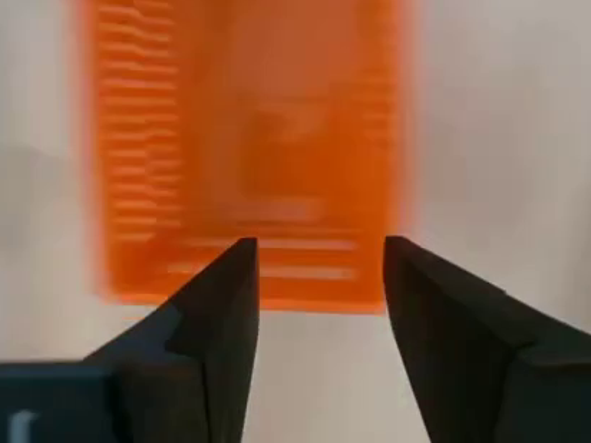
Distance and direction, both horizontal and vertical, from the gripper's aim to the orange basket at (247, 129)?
Left: 0.027 m; up: 0.005 m.

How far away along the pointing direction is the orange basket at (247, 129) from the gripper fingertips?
Approximately 0.115 m.

